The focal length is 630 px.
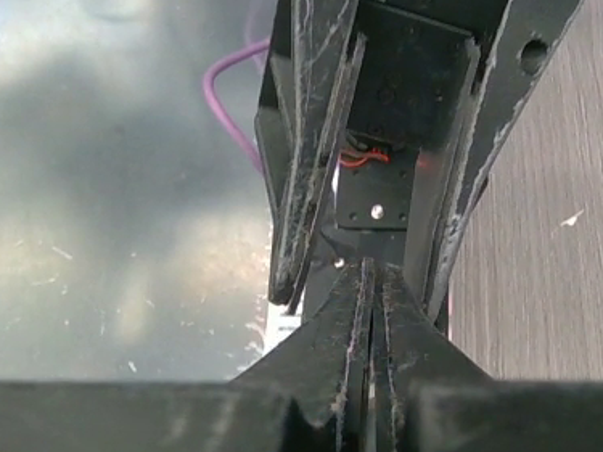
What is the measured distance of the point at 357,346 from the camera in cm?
9.5

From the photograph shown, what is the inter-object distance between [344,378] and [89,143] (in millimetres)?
559

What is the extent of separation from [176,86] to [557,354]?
413mm

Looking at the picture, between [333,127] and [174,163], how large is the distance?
42.9 centimetres

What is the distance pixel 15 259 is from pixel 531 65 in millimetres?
505

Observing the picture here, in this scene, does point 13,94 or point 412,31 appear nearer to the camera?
point 412,31

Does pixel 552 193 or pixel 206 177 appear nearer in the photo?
pixel 552 193

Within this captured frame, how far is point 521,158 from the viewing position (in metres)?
0.520

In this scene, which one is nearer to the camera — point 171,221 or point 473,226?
point 473,226

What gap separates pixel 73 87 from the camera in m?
0.626

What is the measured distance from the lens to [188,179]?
22.16 inches

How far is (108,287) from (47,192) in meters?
0.115

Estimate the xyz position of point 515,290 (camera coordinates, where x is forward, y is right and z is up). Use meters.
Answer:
(0.477, 0.167, -0.050)

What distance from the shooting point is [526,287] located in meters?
0.477

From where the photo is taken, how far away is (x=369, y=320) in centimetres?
10.7

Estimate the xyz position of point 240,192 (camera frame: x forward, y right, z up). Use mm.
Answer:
(549, -51, 29)

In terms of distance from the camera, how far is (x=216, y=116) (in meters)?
0.587

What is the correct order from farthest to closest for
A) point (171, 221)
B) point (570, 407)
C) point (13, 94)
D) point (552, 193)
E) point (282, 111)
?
point (13, 94) > point (171, 221) > point (552, 193) > point (282, 111) > point (570, 407)

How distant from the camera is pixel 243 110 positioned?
1.913 feet

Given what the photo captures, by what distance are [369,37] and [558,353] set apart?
0.350m

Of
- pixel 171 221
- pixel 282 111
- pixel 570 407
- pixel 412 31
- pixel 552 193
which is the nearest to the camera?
pixel 570 407

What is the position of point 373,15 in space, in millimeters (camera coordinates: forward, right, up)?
(182, 21, 62)

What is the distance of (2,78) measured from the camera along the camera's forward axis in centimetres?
64.5
